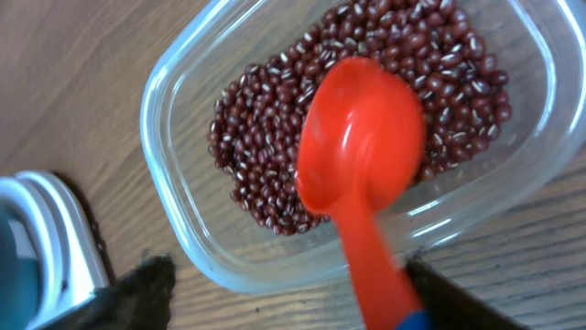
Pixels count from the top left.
> Before grasping the scoop @ (363, 134), what lateral and vertical alignment move is needed? Roughly is fine.
right: 0.03 m, up: 0.04 m
> How far do I need to slide sideways to line up with the bowl @ (259, 262)? Roughly is fine.
left: 0.02 m
> Moving forward 0.036 m along where it's aimed, does the hand stay short of the bowl @ (259, 262)? (yes/no)
yes
> remaining gripper advance to the scoop @ (363, 134)? Roughly is fine.
0.03 m
